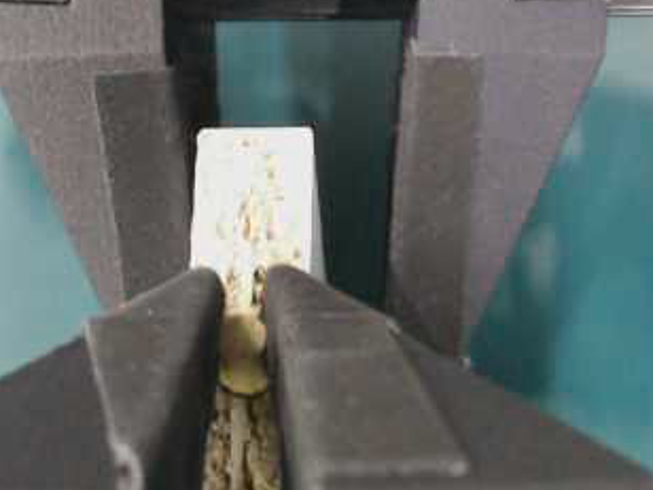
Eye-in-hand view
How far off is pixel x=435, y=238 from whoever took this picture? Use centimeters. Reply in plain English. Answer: Looking through the camera, pixel x=435, y=238 is about 20.0 centimetres away.
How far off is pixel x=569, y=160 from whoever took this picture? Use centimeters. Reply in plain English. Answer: Looking through the camera, pixel x=569, y=160 is about 25.1 centimetres away.
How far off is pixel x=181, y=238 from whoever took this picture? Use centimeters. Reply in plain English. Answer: Looking through the camera, pixel x=181, y=238 is about 20.1 centimetres away.
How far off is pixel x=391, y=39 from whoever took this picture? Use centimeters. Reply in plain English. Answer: Looking through the camera, pixel x=391, y=39 is about 26.2 centimetres away.
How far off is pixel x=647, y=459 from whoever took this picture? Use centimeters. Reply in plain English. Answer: Looking through the camera, pixel x=647, y=459 is about 22.8 centimetres away.
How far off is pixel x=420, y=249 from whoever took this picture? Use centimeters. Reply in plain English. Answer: Looking through the camera, pixel x=420, y=249 is about 20.1 centimetres away.
